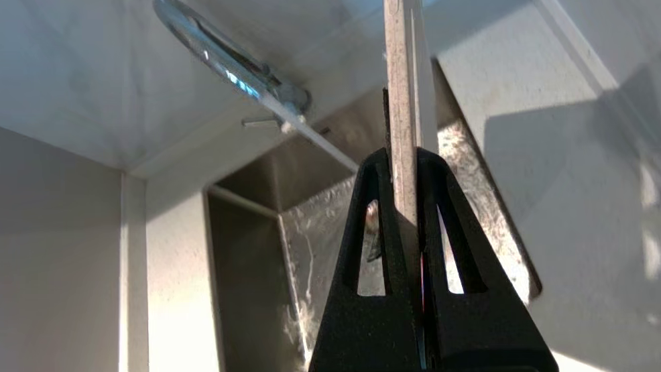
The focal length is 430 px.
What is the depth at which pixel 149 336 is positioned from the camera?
864mm

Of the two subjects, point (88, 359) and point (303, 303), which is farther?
point (303, 303)

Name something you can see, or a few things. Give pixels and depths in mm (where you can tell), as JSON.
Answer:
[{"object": "board", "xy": [400, 68]}, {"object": "faucet", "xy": [219, 53], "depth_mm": 569}]

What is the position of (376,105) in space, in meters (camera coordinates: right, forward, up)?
(0.083, 0.772, 0.145)

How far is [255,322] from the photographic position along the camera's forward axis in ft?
2.875

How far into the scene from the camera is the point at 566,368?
446 millimetres

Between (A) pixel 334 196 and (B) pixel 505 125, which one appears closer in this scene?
(B) pixel 505 125

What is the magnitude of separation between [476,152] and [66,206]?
0.786 metres

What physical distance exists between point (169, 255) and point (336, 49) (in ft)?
1.755

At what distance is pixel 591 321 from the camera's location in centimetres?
44.9

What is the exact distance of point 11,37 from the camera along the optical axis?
2.153ft

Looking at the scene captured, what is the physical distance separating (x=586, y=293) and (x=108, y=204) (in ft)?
3.000

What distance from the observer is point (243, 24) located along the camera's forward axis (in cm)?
71.4

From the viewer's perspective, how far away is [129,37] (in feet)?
2.270

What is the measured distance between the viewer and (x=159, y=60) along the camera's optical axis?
0.739 metres

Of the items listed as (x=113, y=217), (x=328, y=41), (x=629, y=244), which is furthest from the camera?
(x=113, y=217)

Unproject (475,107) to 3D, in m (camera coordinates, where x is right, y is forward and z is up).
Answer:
(0.218, 0.632, 0.118)

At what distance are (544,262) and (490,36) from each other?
367 millimetres
